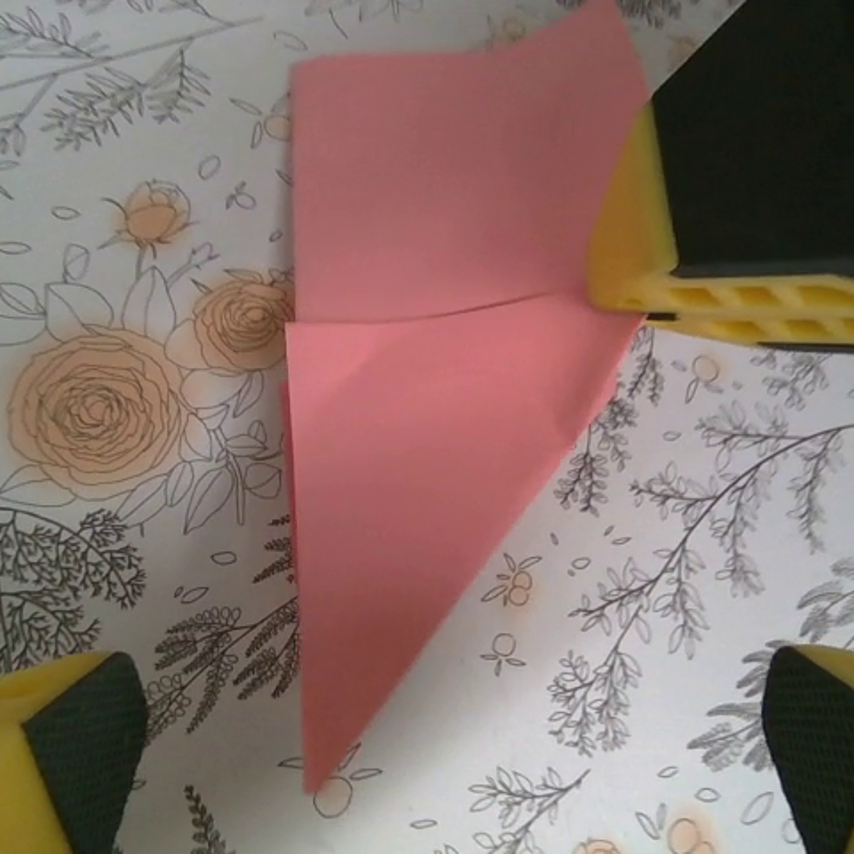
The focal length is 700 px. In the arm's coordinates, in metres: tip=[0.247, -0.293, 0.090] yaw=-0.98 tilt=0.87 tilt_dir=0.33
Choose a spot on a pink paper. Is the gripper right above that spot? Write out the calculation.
Pink paper: pixel (454, 169)
Spot straight below the gripper: (364, 690)
Error right in the picture ≈ 0.023 m
Error up in the picture ≈ 0.149 m
Picture right, in the arm's axes = (cos(yaw), sin(yaw)) = (cos(-0.98), sin(-0.98)) = (0.557, -0.830)
Picture up, in the arm's axes = (-sin(yaw), cos(yaw)) = (0.830, 0.557)
Move = error right · picture right + error up · picture up = 0.023 · (0.557, -0.830) + 0.149 · (0.830, 0.557) = (0.136, 0.064) m
New position = tip + move = (0.247, -0.293) + (0.136, 0.064) = (0.383, -0.229) m
Length of the move = √(0.136² + 0.064²) = 0.150 m
Lined up (within 0.02 m)? 0.150 ≥ 0.02, so no
